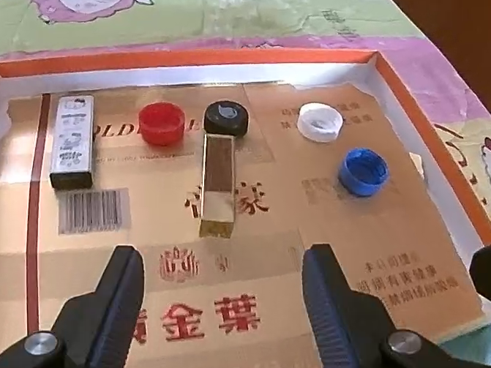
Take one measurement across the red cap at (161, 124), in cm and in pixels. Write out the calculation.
True size ~ 2.9 cm
Edges: (139, 124), (184, 124)
Apparent size = 184 - 139 = 45 px
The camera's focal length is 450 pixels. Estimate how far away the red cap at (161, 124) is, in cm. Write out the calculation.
Distance from the camera = focal length * true size / apparent size = 450 * 2.9 / 45 = 29.0 cm
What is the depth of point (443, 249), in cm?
25.6
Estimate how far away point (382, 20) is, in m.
0.470
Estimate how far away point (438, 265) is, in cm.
24.8
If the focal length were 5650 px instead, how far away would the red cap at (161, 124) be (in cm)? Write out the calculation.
Distance from the camera = focal length * true size / apparent size = 5650 * 2.9 / 45 = 364.1 cm
